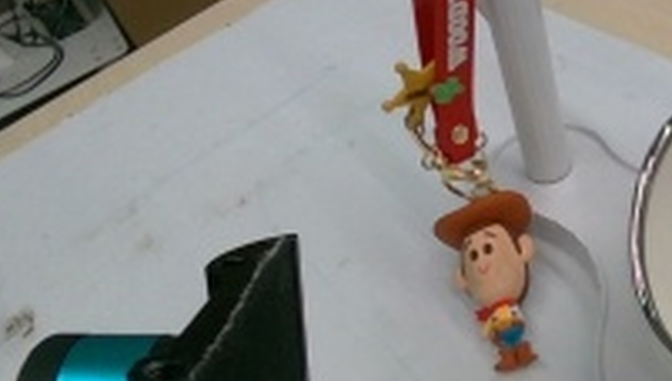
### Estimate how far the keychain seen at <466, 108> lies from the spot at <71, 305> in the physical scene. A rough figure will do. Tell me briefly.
My estimate is 231 millimeters.

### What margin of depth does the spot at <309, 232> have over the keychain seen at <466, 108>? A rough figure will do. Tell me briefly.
Estimated 85 millimeters.

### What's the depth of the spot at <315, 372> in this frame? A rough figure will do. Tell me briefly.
Roughly 294 millimeters.

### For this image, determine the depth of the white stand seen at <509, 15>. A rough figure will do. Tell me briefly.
It's about 257 millimeters away.

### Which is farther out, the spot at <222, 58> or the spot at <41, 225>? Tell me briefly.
My answer is the spot at <222, 58>.

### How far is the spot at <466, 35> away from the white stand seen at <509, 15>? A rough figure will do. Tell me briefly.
Straight line: 19 millimeters.

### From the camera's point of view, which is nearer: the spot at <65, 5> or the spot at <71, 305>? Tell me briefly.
The spot at <71, 305> is closer.

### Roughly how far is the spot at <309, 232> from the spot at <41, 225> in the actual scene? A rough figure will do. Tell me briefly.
Roughly 183 millimeters.

